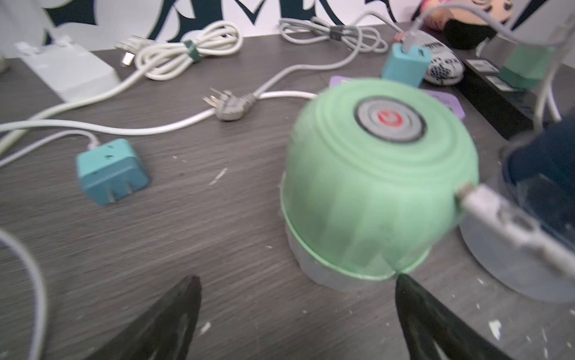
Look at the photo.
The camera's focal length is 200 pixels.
Q1. How should the jaws travel relative to themselves to get to the grey round button at column 386, row 118, in mm?
A1. 38 mm to the right, 70 mm up and 21 mm forward.

Q2. how much left or right till im lined up with the teal block at column 406, row 66
Use mm.
A2. 122 mm to the right.

Q3. Is the teal block at column 406, row 66 beyond where the jaws end up after a 130 mm advance along their pointing direction?
A3. Yep.

